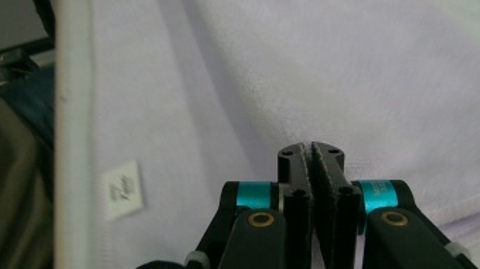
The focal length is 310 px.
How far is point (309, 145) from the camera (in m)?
0.157
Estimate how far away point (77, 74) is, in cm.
21.6
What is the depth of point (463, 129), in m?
0.160
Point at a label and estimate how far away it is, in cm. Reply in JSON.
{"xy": [123, 191], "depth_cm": 16.1}
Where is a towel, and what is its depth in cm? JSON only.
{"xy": [401, 74], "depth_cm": 18.5}
